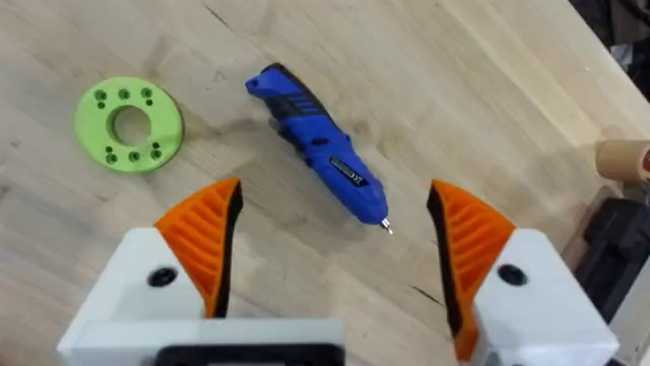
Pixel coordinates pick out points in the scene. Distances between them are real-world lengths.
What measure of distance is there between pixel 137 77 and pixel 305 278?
27.6 centimetres

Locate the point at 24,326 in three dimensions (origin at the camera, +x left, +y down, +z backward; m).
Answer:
(0.293, 0.144, -0.357)

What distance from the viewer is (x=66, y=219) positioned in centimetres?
35.3

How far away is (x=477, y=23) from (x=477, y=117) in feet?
0.371

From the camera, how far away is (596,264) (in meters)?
0.544

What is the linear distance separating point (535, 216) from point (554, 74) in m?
0.197

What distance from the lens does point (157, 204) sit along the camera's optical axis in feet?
1.233

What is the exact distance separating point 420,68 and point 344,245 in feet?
0.752

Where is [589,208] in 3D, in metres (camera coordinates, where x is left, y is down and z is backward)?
(-0.397, 0.048, -0.566)

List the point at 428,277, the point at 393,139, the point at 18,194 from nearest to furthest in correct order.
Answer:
the point at 18,194 → the point at 393,139 → the point at 428,277

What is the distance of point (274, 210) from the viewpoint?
0.414 m

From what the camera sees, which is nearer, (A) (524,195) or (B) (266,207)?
(B) (266,207)

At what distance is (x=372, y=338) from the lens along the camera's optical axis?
0.483m

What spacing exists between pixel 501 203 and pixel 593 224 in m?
0.167

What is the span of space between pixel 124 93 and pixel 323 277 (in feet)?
0.941

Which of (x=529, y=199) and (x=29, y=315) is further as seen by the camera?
(x=529, y=199)

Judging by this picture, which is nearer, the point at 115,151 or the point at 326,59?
the point at 115,151

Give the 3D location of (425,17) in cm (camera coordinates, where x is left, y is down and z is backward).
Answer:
(-11.1, -18.5, -43.0)

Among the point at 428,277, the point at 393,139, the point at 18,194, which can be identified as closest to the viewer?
the point at 18,194

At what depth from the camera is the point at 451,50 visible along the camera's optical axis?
1.468 feet

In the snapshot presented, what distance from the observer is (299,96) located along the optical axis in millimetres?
349

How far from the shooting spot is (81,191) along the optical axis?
35.2 centimetres

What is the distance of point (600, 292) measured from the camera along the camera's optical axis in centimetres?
54.4
